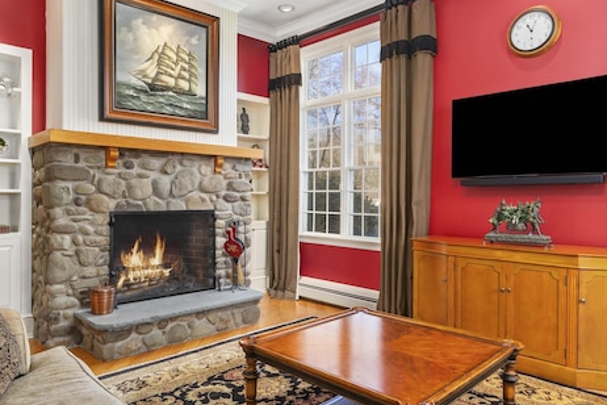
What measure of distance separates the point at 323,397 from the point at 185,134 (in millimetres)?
2625

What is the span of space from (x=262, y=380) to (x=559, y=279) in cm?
199

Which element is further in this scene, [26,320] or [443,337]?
[26,320]

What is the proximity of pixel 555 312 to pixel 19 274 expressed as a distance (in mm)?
3991

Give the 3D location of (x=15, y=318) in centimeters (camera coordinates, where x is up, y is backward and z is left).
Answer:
(-50, -191, 124)

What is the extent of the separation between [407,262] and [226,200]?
181 centimetres

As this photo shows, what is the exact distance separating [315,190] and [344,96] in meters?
1.11

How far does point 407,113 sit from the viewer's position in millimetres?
4128

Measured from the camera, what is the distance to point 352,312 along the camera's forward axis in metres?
2.73

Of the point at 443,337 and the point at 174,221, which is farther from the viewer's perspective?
the point at 174,221

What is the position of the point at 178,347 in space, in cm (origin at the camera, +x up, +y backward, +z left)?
(-113, -347, 98)

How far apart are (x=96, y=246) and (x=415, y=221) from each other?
2.69 metres

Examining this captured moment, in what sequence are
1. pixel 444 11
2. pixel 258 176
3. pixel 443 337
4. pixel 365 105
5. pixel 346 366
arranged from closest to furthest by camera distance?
pixel 346 366 → pixel 443 337 → pixel 444 11 → pixel 365 105 → pixel 258 176

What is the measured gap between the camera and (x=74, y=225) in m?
3.42

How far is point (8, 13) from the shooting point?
354 centimetres

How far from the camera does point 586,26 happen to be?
3.22m

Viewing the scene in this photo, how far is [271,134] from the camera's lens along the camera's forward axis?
533 cm

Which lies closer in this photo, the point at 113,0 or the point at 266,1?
the point at 113,0

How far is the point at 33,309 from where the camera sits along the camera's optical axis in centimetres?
367

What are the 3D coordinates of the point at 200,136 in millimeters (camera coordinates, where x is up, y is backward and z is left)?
(633, -4249, 986)

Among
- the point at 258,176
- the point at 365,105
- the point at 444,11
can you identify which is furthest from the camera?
the point at 258,176

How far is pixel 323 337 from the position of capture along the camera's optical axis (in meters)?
2.25

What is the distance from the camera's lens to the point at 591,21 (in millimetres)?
3191
